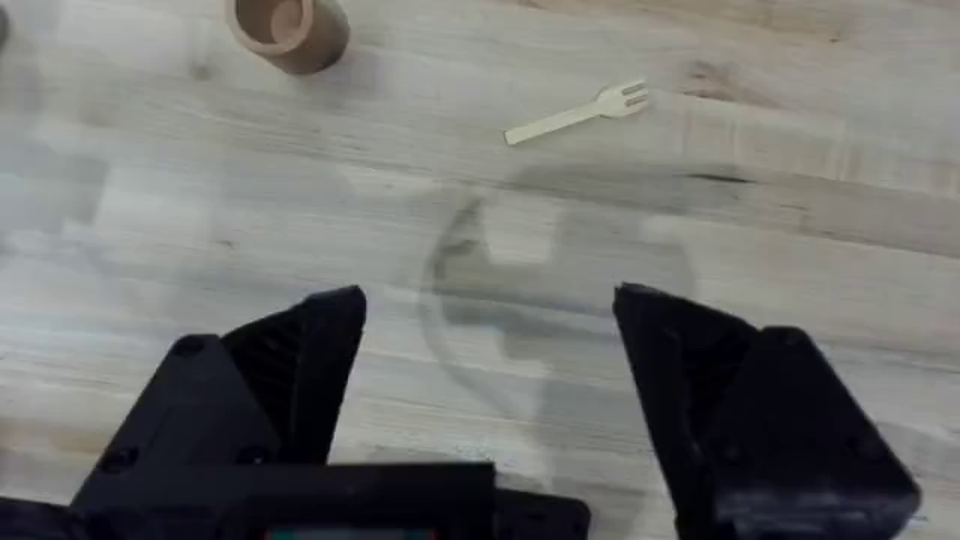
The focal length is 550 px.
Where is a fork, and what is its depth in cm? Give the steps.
Location: (578, 111)
Edge pixels: (504, 136), (648, 92)
Apparent span = √((648 - 504)² + (136 - 92)²) = 151 px
Actual span ≈ 11.4 cm
Depth = focal length × actual span / apparent span = 550 × 11.4 / 151 = 41.5 cm
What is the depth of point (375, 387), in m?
0.44
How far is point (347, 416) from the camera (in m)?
0.45
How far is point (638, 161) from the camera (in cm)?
42.1
